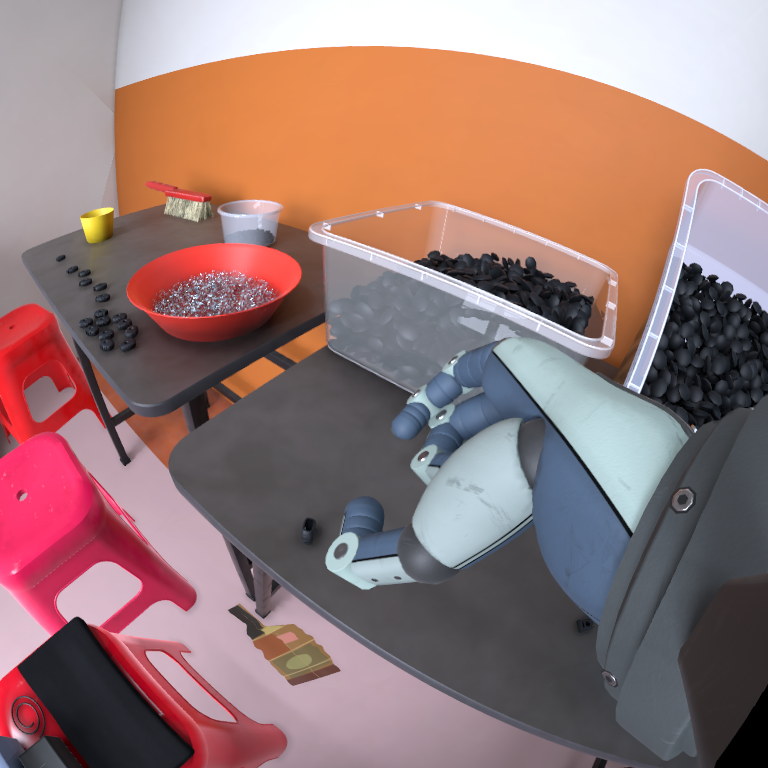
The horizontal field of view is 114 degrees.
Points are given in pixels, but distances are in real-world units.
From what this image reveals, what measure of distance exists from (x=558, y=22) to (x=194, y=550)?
138.2cm

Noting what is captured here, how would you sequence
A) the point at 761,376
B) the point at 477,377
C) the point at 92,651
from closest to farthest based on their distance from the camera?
the point at 477,377 → the point at 761,376 → the point at 92,651

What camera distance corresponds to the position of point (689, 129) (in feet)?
1.079

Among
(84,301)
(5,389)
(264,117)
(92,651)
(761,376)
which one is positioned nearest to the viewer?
(761,376)

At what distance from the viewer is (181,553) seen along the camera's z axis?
2.927ft

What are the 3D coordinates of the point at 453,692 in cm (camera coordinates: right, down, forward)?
(4.3, 19.0, 18.2)

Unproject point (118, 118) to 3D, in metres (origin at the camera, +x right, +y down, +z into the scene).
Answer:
(-1.047, -1.047, 1.004)

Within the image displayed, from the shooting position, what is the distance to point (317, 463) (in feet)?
1.013

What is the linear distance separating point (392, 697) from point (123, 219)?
1337 mm

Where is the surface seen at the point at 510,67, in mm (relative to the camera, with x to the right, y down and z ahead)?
(192, -480, 423)

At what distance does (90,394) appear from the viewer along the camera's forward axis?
1.065m

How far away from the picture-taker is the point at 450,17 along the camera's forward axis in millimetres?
415

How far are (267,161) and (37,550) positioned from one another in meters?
0.907

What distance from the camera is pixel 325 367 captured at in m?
0.409

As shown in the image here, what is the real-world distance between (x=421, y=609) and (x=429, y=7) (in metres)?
0.800

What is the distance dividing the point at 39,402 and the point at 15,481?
1018 mm

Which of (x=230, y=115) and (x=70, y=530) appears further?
(x=230, y=115)

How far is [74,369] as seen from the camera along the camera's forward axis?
98.3cm

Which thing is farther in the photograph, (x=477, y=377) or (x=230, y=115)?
(x=230, y=115)

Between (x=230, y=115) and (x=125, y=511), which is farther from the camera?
(x=125, y=511)

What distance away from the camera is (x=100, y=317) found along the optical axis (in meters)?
0.414

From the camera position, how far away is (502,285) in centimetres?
40.9

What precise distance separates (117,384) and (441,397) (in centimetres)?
34.8
